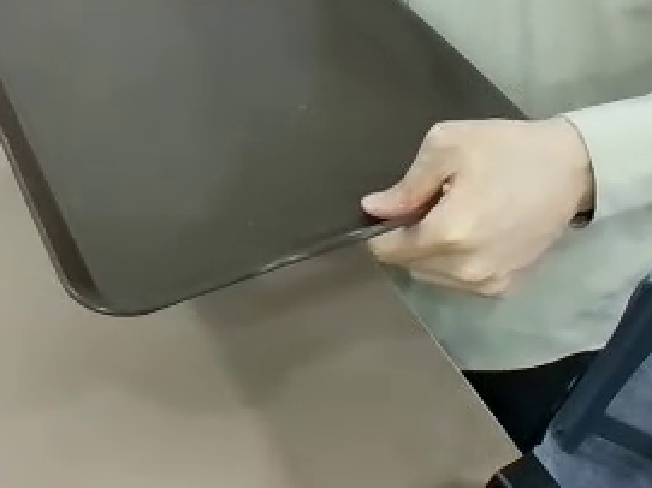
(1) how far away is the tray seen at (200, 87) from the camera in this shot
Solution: Approximately 54.7 centimeters.
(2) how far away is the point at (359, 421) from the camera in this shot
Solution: Approximately 57.9 centimeters.
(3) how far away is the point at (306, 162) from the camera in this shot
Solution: Approximately 50.9 centimeters.
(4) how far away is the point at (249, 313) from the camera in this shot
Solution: Approximately 63.8 centimeters.
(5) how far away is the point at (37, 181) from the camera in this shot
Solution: Approximately 46.2 centimeters.
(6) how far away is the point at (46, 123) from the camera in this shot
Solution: Approximately 50.8 centimeters.
